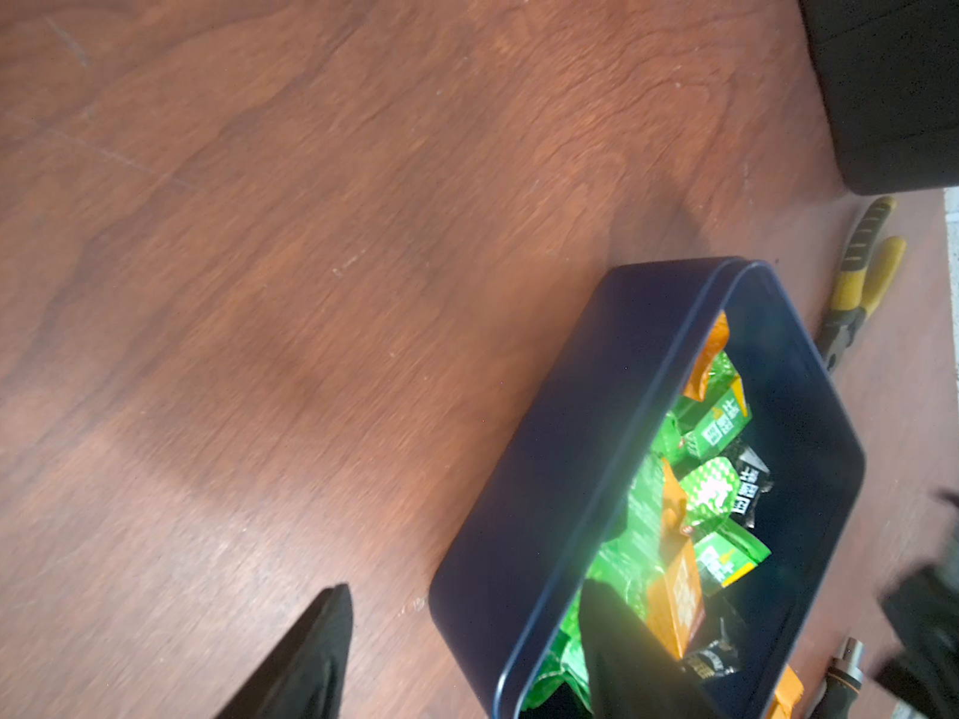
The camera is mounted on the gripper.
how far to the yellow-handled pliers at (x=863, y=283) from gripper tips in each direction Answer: That's 0.307 m right, 0.001 m up and 0.246 m forward.
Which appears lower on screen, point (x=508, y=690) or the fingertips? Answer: Point (x=508, y=690) is lower in the picture.
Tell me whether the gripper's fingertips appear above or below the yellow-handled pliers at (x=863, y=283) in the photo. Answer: In the photo, the gripper's fingertips are below the yellow-handled pliers at (x=863, y=283).
